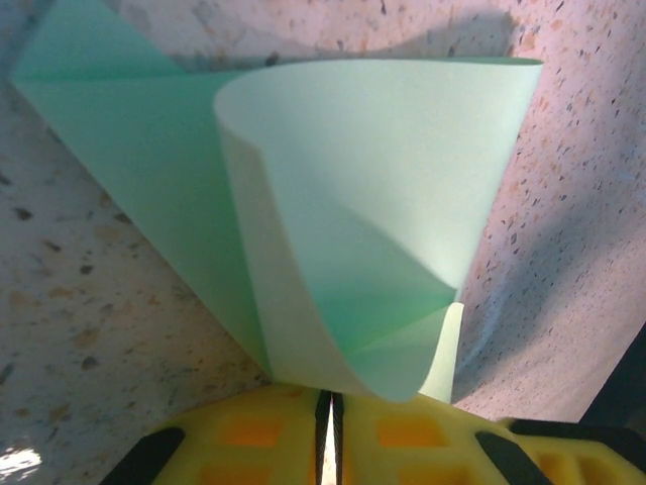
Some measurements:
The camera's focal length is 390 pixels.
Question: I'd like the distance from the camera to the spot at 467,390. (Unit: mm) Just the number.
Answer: 165

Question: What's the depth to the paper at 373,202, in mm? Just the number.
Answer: 72

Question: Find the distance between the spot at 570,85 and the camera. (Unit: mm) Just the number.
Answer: 102

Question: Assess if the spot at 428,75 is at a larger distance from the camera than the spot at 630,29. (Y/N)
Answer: N.

